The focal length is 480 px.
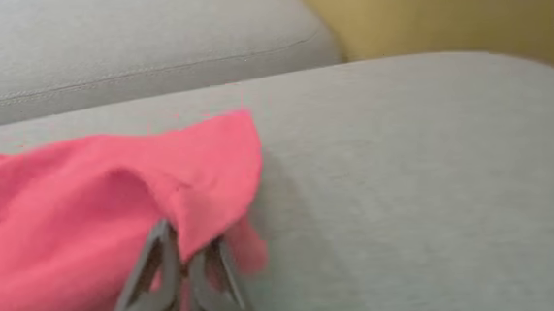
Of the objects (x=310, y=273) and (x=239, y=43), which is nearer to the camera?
(x=310, y=273)

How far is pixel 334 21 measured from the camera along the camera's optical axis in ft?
2.053

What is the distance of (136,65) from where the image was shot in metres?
0.497

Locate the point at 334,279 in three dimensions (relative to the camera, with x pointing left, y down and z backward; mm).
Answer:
(-23, 52, -203)

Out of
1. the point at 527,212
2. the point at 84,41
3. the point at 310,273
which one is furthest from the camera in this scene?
the point at 84,41

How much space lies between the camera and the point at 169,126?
31.6 cm

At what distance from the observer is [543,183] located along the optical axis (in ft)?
0.859

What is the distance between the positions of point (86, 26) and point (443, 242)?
18.37 inches

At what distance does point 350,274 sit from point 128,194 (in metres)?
0.098

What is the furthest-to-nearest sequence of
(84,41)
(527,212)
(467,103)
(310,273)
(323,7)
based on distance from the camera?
(323,7), (84,41), (467,103), (527,212), (310,273)

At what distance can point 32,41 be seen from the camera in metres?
0.515

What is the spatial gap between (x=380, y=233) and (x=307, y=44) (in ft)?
1.198

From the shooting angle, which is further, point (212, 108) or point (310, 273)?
point (212, 108)

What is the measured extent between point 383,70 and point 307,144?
0.139 metres

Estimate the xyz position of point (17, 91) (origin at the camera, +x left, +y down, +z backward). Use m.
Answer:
(0.270, -0.070, -0.467)

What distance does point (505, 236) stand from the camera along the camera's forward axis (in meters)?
0.229

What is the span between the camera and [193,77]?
506mm

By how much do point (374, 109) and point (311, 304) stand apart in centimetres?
17.0

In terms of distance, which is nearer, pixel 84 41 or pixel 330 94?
pixel 330 94

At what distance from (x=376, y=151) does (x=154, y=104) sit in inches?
6.73

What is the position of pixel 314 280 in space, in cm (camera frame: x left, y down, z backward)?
(-1.5, 5.2, -20.2)

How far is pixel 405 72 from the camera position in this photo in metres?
0.395

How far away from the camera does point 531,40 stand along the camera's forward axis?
1.823ft
